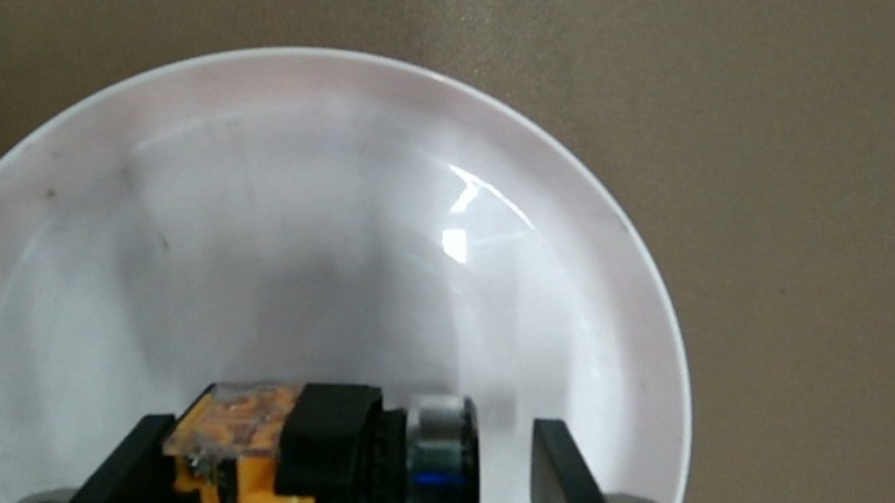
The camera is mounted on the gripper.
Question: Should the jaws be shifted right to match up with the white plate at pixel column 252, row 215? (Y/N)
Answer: N

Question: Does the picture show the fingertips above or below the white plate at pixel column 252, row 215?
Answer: below

